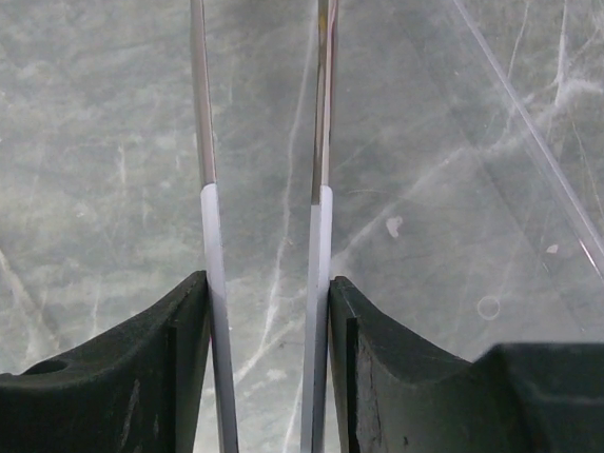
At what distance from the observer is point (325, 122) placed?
20.8cm

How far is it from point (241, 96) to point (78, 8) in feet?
0.270

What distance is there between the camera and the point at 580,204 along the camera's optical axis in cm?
21.7

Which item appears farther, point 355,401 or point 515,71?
point 515,71

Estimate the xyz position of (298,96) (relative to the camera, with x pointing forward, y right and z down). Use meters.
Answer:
(0.207, -0.002, -0.059)

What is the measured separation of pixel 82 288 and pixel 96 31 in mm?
115

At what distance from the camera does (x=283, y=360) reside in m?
0.208

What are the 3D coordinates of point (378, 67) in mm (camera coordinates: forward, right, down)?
(209, 35, -72)

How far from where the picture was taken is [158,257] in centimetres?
20.4

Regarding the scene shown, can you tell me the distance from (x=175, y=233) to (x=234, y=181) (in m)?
0.035

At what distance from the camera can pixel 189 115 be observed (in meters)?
0.204

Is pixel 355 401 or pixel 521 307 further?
pixel 521 307

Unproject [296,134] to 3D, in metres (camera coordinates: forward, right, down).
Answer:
(0.207, -0.003, -0.042)

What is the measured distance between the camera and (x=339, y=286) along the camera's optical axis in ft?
0.424

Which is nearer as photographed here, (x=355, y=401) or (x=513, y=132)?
(x=355, y=401)

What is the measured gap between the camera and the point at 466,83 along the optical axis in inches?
8.35

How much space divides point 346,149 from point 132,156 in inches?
3.79

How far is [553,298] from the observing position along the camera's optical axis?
217mm

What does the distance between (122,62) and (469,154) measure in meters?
0.163

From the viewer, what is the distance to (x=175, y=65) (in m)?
0.203

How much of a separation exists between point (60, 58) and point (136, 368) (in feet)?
0.579
